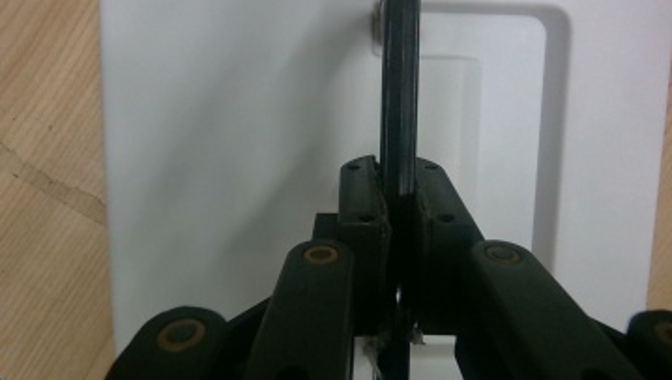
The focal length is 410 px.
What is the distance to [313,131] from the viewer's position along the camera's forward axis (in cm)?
15.5

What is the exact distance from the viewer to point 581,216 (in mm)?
154

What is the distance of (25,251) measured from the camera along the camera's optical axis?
16.6 centimetres

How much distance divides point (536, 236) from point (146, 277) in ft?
0.508

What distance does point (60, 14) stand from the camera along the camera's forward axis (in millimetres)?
154

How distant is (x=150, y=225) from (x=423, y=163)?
0.364 feet

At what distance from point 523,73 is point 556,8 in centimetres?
2.7

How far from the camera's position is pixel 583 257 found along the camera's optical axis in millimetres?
156

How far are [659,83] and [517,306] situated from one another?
0.463 feet

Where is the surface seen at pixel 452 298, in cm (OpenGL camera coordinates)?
(2.3, -2.1, -8.0)

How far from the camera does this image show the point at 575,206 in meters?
0.154

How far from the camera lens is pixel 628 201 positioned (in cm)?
15.3

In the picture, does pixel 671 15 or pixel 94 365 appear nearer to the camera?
pixel 671 15

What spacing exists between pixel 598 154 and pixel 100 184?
194mm

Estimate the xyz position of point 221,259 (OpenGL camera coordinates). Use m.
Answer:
(-0.045, -0.027, -0.163)

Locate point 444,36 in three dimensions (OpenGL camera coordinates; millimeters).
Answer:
(41, 57, -149)

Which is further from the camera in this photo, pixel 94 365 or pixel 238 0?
pixel 94 365

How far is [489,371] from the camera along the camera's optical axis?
0.215 feet

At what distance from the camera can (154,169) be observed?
0.524 ft

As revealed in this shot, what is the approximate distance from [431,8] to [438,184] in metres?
0.086
